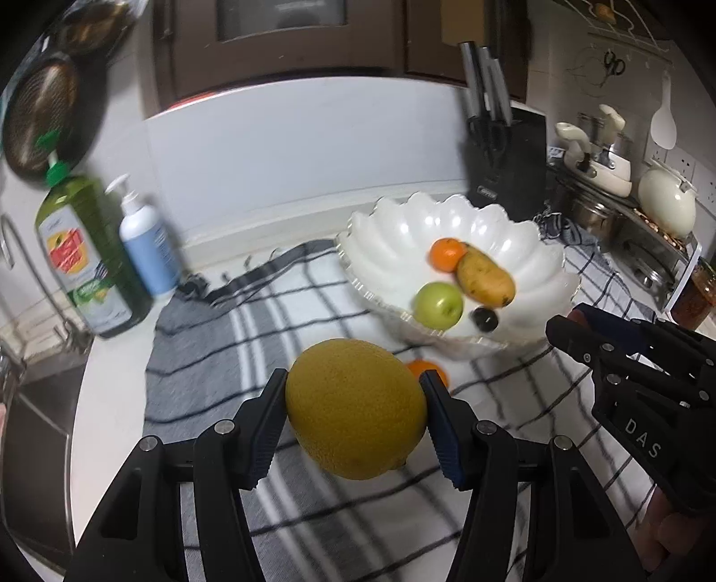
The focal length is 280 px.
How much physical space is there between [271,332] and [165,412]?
0.477 ft

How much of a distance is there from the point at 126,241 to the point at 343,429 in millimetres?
353

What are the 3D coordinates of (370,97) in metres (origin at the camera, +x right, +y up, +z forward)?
(0.023, 0.301, 0.319)

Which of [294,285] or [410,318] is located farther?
[294,285]

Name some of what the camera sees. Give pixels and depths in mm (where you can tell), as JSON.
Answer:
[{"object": "sink", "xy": [31, 403]}, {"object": "large yellow melon", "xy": [356, 408], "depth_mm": 83}]

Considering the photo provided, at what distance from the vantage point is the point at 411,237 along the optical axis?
37.8 centimetres

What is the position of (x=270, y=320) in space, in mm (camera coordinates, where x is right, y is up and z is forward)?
(-94, -18, 300)

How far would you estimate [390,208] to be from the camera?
36.6 cm

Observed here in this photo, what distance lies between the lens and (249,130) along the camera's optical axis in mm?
298

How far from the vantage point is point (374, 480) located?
17.7cm

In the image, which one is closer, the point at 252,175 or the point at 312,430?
the point at 312,430

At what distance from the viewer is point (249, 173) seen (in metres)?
0.34

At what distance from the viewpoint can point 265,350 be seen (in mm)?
269

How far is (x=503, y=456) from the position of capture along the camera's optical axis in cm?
5.7

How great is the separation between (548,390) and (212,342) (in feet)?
1.18

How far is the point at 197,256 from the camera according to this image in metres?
0.37

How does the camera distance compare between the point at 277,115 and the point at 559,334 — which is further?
the point at 277,115

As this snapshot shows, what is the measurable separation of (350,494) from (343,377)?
0.460ft
